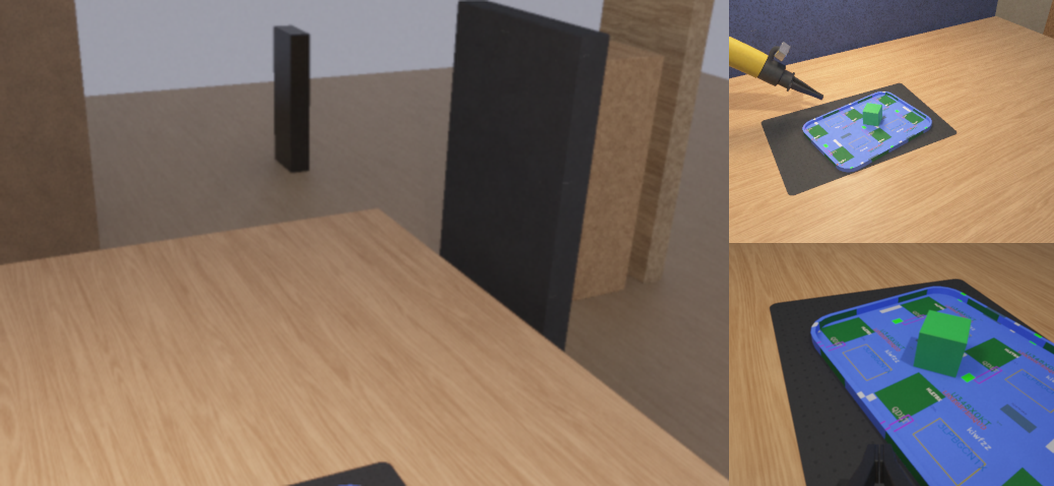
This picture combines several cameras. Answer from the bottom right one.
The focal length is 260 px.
Operator: Compared with the tray located at (970, 418), is the point at (969, 267) farther from the camera?
Robot: Yep
Operator: Is the point at (817, 253) nearer to the camera than the block located at (942, 343), or the other way round?
Robot: block located at (942, 343)
Operator: Does the gap between the lens and the point at (937, 353) exceed 360 millimetres?
Robot: Nope
Operator: Range to the point at (1014, 449), in millimetres? Just the number.
Robot: 208
Operator: By what amount is the point at (823, 388) deeper than the point at (978, 454), in millimetres? Just the number.
Robot: 44
Operator: How far from the camera would you say the point at (887, 312) is, in millimetres? Just the number.
Robot: 352
Operator: Calculate the distance from the tray located at (970, 418) to the block located at (942, 343). (in millimetres) Just the number.
Robot: 72
